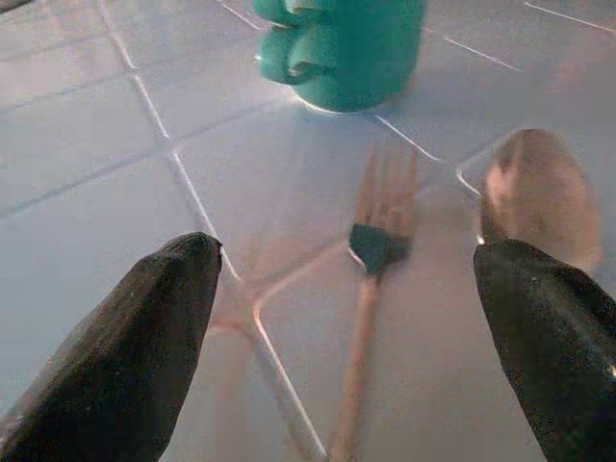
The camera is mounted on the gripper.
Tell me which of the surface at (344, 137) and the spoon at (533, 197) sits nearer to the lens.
The spoon at (533, 197) sits closer.

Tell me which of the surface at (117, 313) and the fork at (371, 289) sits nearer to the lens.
The surface at (117, 313) sits closer.

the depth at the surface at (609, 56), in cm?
About 25.2 cm from the camera.

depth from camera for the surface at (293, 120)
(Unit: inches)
I'd estimate 8.3 in.

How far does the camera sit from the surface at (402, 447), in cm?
9.6 cm, roughly.

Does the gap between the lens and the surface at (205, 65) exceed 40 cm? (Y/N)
N

